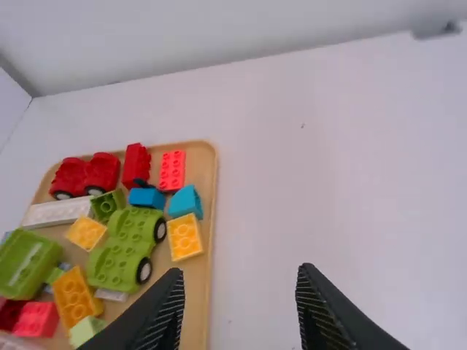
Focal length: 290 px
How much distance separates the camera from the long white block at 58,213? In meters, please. Around 0.371m
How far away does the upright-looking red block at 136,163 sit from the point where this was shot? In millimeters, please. Around 367mm
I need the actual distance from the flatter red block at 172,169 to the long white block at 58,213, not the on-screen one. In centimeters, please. Around 15.9cm
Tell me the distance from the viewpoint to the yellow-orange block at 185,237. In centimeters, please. Around 30.7cm
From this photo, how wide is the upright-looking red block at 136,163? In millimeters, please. Around 36mm
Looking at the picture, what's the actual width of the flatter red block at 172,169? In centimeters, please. Around 3.6cm
